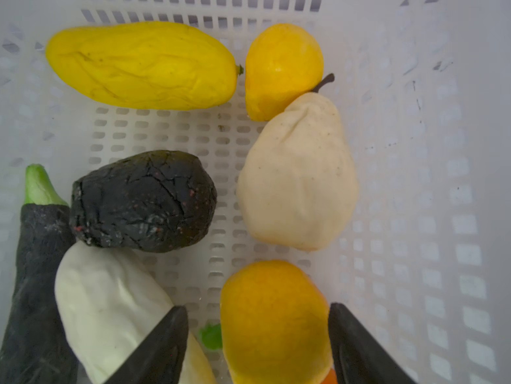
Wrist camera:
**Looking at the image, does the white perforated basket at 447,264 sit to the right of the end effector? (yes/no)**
Yes.

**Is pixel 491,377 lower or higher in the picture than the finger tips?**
Lower.

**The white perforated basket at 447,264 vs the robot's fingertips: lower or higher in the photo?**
Higher.

